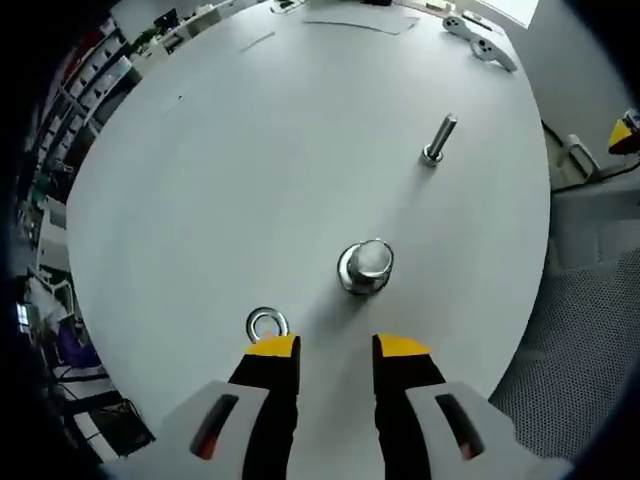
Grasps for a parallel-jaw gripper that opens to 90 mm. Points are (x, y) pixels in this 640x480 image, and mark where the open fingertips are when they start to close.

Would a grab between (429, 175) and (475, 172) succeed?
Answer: No

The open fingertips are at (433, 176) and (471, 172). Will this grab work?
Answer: No

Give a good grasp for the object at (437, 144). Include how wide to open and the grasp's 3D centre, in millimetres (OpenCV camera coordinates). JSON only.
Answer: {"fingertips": [[426, 139], [449, 145]], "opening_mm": 22, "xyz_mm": [86, -83, 143]}

